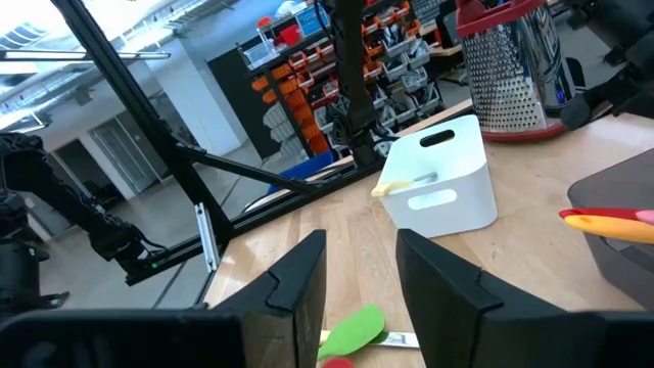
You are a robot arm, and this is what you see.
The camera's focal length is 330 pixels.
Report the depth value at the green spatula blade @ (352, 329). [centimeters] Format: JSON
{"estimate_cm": 35.3}
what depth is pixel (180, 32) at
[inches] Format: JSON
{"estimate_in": 181.1}
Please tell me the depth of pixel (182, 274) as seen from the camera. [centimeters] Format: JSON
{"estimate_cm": 279.7}
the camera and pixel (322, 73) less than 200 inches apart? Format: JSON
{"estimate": true}
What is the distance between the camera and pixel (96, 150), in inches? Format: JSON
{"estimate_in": 188.8}
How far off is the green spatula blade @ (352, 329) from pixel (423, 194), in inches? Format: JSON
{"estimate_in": 6.8}
